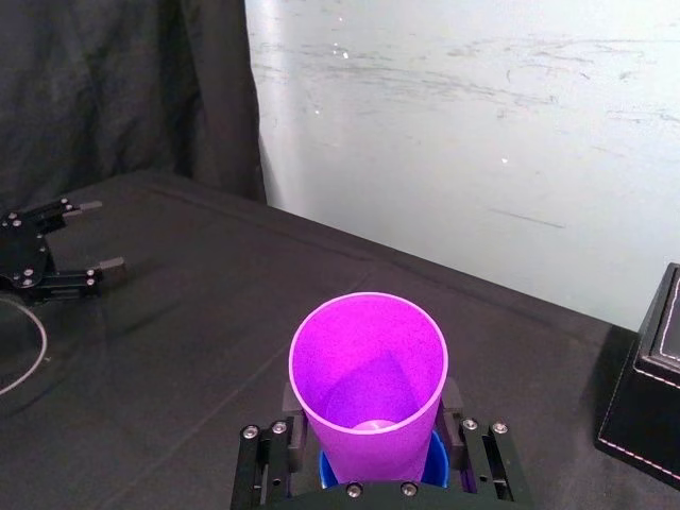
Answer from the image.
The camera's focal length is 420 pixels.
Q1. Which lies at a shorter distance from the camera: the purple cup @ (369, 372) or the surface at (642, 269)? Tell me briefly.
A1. That would be the purple cup @ (369, 372).

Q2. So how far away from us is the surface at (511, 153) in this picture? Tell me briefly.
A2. Depth: 652 millimeters.

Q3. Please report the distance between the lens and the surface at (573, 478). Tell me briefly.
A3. Looks like 287 millimeters.

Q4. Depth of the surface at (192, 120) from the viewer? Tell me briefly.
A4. The depth is 853 millimeters.

